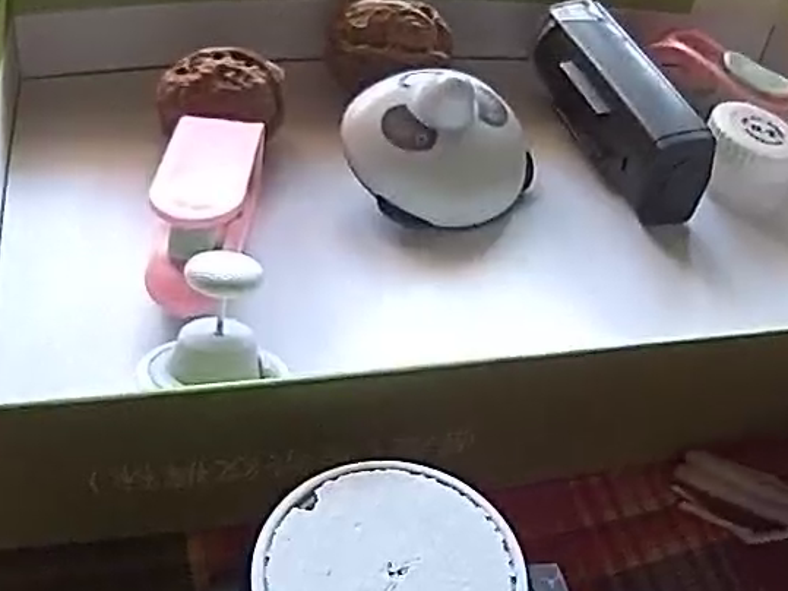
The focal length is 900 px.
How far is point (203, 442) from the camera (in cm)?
12.2
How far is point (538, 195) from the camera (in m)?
0.214
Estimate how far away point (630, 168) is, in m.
0.206
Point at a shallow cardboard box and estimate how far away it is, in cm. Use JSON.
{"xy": [456, 430], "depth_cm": 13.5}
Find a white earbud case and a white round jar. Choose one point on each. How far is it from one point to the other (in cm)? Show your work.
White earbud case: pixel (437, 148), depth ≈ 19.4 cm
White round jar: pixel (756, 152), depth ≈ 21.2 cm
Difference in the image plane ≈ 8.4 cm
Depth difference = 21.2 − 19.4 = 1.8 cm
Distance = √(difference in the image plane² + depth difference²) = √(8.4² + 1.8²) = 8.6 cm
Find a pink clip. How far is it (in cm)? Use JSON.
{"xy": [203, 189], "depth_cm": 16.1}
